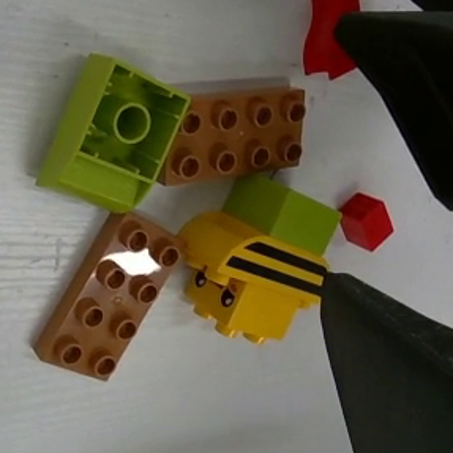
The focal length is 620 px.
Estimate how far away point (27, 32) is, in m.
0.194
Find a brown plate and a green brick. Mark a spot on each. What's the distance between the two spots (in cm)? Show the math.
Brown plate: pixel (242, 133), depth ≈ 23.4 cm
Green brick: pixel (280, 209), depth ≈ 22.9 cm
Difference in the image plane ≈ 3.2 cm
Depth difference = 23.4 - 22.9 = 0.5 cm
Distance = √(difference in the image plane² + depth difference²) = √(3.2² + 0.5²) = 3.2 cm
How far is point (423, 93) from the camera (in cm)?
20.9
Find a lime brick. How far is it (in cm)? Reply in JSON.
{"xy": [112, 130], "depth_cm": 19.6}
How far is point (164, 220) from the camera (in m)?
0.241
